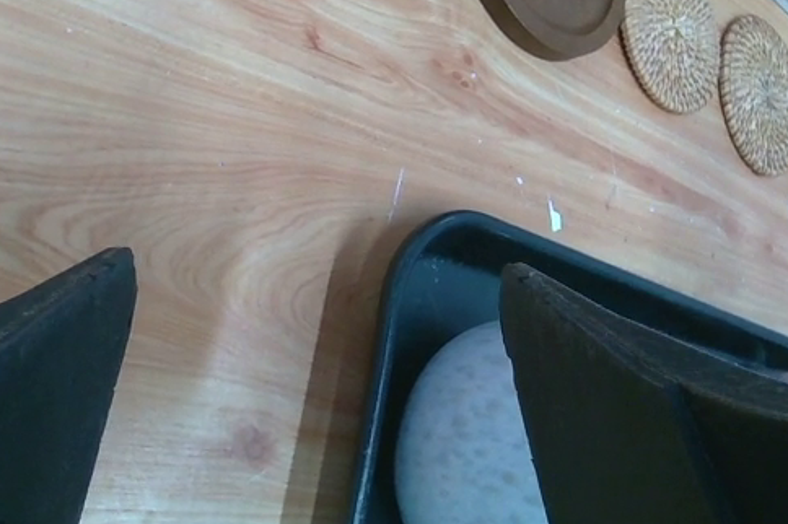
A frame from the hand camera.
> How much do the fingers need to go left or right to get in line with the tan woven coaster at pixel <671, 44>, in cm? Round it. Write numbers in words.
nineteen centimetres to the right
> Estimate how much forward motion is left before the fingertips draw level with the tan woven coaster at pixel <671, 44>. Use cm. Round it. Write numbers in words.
twenty-one centimetres
